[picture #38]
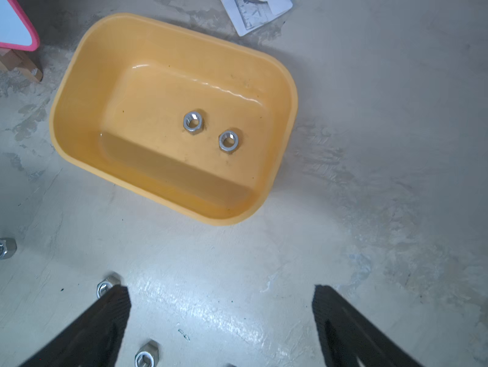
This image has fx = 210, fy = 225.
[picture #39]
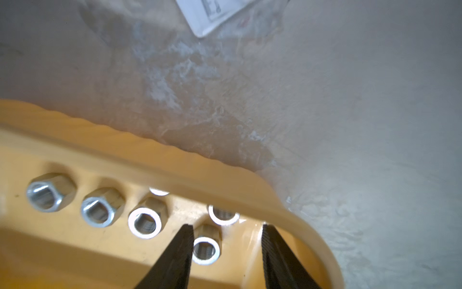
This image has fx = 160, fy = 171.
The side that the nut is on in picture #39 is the left.
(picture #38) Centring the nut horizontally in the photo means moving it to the right.
